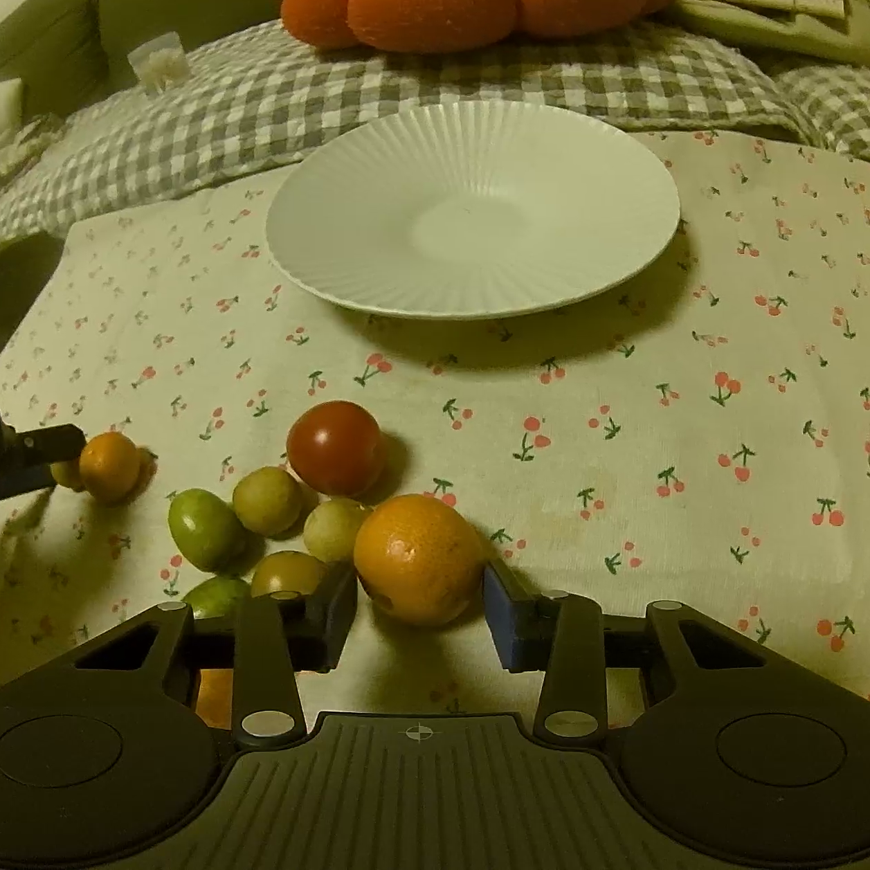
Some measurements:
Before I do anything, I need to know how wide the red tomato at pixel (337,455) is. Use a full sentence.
The red tomato at pixel (337,455) is approximately 3.7 cm in width.
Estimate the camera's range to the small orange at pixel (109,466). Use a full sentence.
The z-distance from the camera to the small orange at pixel (109,466) is 22.0 cm.
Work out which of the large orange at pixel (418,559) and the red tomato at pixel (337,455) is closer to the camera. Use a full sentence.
In this photo, of the large orange at pixel (418,559) and the red tomato at pixel (337,455), the one closer to the camera is the large orange.
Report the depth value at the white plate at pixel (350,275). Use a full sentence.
Looking through the camera, the white plate at pixel (350,275) is about 23.1 cm away.
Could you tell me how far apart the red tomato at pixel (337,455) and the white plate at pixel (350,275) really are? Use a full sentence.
In the real scene, the red tomato at pixel (337,455) and the white plate at pixel (350,275) are separated by 9.5 cm, point to point.
